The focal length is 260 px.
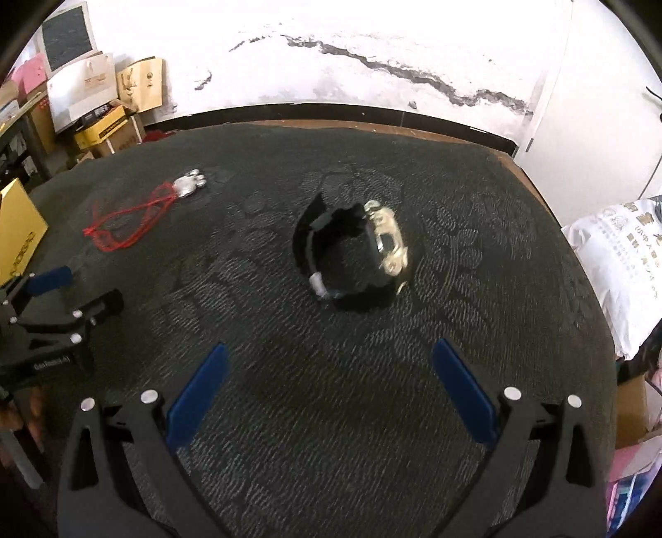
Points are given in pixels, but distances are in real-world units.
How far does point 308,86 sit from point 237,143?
3.981 feet

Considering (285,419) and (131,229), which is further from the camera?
(131,229)

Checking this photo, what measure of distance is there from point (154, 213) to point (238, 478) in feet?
0.754

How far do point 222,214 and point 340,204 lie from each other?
3.90 inches

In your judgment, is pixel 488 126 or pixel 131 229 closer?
pixel 131 229

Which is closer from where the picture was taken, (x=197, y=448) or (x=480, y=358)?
(x=197, y=448)

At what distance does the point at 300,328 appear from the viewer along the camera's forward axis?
145 mm

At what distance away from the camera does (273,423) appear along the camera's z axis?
11.4 cm

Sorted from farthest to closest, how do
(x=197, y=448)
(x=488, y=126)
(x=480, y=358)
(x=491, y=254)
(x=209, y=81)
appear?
(x=488, y=126) → (x=209, y=81) → (x=491, y=254) → (x=480, y=358) → (x=197, y=448)

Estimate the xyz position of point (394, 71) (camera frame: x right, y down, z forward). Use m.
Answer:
(0.333, -1.067, 1.021)

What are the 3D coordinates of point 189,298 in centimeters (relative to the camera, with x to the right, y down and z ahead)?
(-9.6, 1.8, 15.2)

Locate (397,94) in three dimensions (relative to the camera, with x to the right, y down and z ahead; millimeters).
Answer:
(361, -983, 1129)

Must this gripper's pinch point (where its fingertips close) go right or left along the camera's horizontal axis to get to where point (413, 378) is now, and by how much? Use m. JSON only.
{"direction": "right", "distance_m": 0.045}

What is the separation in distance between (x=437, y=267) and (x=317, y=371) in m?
0.111

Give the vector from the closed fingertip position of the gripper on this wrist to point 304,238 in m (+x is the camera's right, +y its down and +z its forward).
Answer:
(-0.018, -0.057, 0.025)

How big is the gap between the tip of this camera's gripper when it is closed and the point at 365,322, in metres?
0.028

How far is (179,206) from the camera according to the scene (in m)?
0.202

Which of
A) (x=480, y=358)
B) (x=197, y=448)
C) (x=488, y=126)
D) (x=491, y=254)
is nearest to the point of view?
(x=197, y=448)

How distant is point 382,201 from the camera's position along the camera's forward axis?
8.33 inches

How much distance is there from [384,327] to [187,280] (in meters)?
0.137

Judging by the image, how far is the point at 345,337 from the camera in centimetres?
14.3

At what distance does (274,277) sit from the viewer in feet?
0.538

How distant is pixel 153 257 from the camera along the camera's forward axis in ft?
0.554

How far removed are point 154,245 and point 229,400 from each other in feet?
0.468

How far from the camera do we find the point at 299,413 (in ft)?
0.386

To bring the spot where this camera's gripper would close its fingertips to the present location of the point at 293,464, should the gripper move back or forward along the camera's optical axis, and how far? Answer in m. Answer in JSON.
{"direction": "back", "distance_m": 0.028}

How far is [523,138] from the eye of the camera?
1.118 meters
